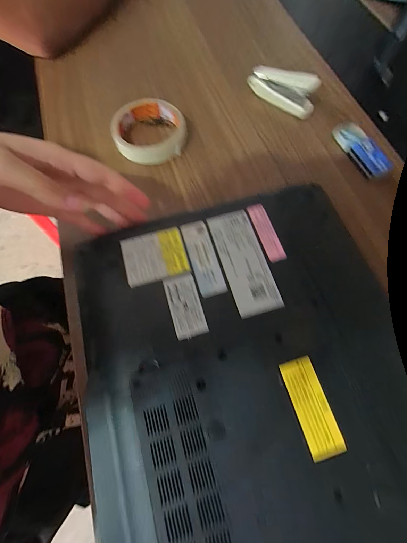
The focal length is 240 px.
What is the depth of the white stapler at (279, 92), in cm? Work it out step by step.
Endpoints: (247, 83), (311, 101)
Actual span ≈ 8.8 cm
Apparent span = √((311 - 247)² + (101 - 83)²) = 66 px
Distance from the camera = focal length × actual span / apparent span = 240 × 8.8 / 66 = 32.0 cm
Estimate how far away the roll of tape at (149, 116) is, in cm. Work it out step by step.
Endpoints: (110, 132), (187, 132)
Actual span ≈ 9.8 cm
Apparent span = 187 - 110 = 77 px
Distance from the camera = focal length × actual span / apparent span = 240 × 9.8 / 77 = 30.5 cm
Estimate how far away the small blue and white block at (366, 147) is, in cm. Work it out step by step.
Endpoints: (339, 125), (384, 176)
Actual span ≈ 8.5 cm
Apparent span = √((384 - 339)² + (176 - 125)²) = 68 px
Distance from the camera = focal length × actual span / apparent span = 240 × 8.5 / 68 = 30.0 cm
